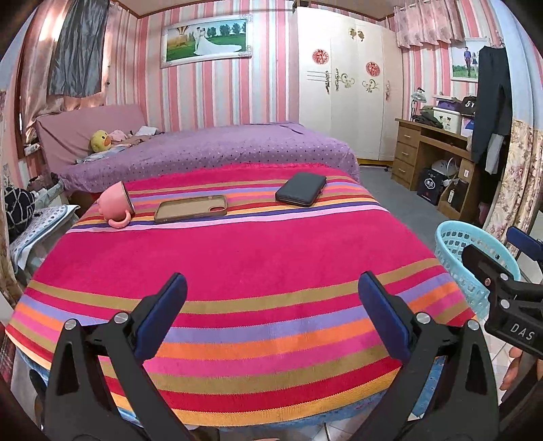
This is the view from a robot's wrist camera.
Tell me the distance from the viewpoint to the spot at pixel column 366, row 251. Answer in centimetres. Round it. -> Depth: 28 centimetres.
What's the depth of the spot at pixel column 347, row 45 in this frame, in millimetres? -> Somewhere near 1850 millimetres.
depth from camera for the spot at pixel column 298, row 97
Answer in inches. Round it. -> About 87 inches.
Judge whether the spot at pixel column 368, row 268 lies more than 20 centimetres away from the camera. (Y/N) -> Y.
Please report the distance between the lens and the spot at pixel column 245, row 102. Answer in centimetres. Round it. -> Roughly 265 centimetres from the viewpoint.
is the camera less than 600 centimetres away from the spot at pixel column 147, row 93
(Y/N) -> Y.
